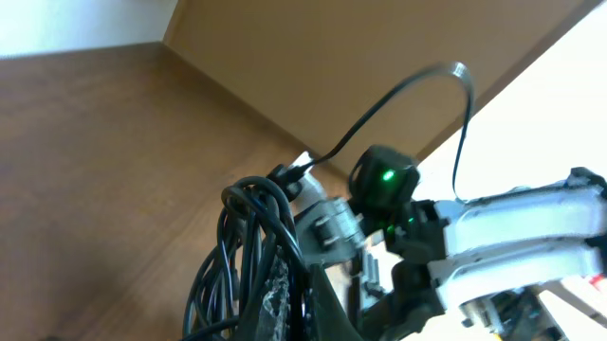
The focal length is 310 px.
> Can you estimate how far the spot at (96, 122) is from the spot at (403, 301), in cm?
58.2 cm.
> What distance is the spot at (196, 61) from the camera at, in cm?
92.8 cm.
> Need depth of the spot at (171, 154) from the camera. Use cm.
57.7 cm.
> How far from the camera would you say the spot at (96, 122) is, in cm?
52.5 cm.
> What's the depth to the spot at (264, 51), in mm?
883 mm.
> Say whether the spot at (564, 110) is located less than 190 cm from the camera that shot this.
Yes.
